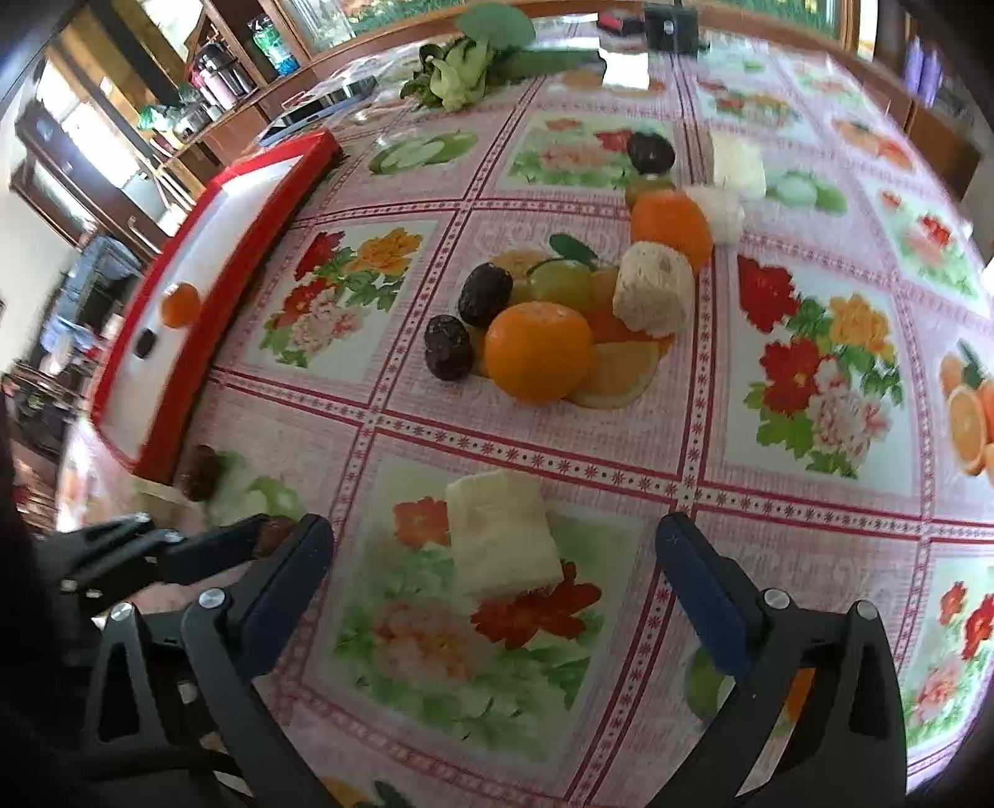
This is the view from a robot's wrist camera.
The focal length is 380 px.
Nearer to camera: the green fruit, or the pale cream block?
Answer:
the pale cream block
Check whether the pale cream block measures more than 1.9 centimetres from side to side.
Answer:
yes
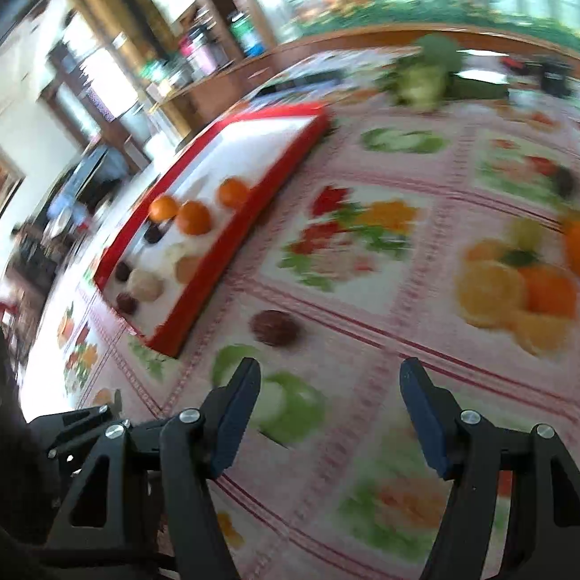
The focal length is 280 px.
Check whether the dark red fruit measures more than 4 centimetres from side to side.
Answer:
no
